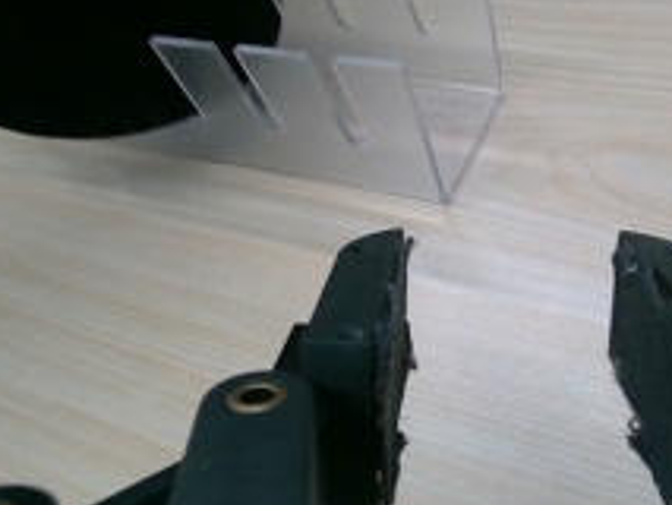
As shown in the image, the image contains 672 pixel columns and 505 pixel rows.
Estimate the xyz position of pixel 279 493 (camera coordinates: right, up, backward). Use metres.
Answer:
(-0.004, -0.020, -0.059)

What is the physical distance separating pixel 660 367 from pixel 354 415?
39 millimetres

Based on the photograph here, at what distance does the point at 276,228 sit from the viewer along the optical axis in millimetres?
278

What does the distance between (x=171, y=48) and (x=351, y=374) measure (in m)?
0.20

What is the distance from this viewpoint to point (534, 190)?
250 millimetres

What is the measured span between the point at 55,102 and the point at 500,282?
6.67 inches

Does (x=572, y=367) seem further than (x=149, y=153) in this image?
No

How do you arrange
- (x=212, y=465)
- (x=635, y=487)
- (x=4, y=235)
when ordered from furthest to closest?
(x=4, y=235) → (x=635, y=487) → (x=212, y=465)

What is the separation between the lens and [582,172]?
248mm

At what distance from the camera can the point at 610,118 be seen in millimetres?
259

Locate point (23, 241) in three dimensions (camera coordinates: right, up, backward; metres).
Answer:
(-0.131, 0.005, -0.319)

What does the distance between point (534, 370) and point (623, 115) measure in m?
0.12

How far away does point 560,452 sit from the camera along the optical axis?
0.19m

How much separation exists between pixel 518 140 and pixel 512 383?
10.5 centimetres

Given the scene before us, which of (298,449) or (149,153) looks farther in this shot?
(149,153)

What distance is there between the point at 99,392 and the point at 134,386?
1.3 cm

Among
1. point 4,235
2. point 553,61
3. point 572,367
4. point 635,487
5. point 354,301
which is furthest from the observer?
point 4,235

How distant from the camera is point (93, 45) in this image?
0.25 metres

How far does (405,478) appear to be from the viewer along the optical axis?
203 millimetres

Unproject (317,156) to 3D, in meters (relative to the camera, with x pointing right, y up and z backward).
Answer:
(-0.006, 0.037, -0.271)

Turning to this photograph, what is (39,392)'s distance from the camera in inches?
10.47

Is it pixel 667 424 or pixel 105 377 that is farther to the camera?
pixel 105 377

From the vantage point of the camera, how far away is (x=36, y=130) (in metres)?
0.27
